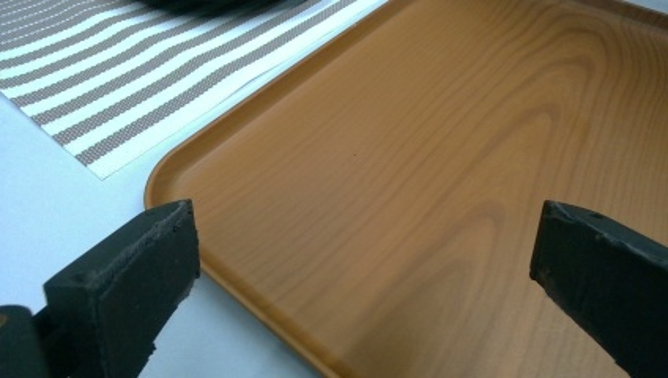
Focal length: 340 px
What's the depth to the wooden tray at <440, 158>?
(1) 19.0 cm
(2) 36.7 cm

(1) 19.0 cm

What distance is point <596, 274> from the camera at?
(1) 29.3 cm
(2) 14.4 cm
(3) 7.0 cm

(3) 7.0 cm

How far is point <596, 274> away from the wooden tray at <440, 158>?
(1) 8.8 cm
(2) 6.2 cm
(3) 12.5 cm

(3) 12.5 cm

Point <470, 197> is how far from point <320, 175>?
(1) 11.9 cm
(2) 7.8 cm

(2) 7.8 cm

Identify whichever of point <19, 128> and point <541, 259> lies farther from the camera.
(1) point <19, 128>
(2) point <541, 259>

(1) point <19, 128>

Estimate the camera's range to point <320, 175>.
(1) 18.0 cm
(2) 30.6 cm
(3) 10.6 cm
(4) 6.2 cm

(1) 18.0 cm

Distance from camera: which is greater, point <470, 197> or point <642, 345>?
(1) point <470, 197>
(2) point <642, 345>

(1) point <470, 197>

